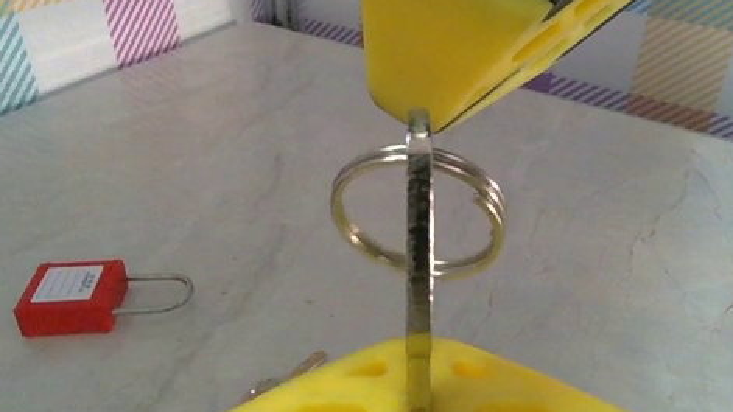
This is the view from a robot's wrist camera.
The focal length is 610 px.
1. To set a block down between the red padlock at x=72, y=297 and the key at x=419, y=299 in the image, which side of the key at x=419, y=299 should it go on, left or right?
left
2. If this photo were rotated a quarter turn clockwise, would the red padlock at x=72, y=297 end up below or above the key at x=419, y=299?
above
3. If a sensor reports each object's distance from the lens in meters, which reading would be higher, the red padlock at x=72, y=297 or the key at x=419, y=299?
the red padlock
